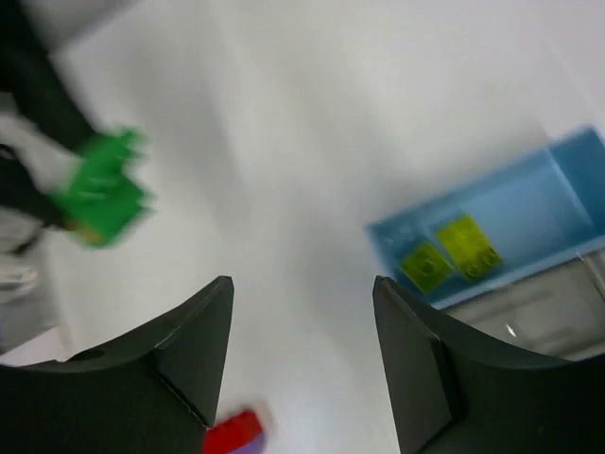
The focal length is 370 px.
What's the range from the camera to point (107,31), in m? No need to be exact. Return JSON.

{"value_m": 0.48}

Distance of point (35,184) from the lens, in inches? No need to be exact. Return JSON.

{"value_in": 6}

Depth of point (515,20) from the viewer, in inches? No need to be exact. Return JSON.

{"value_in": 13}

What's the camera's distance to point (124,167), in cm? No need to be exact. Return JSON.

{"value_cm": 16}

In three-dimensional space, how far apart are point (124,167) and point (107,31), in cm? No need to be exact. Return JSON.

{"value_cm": 43}

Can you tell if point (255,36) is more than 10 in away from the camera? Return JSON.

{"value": true}

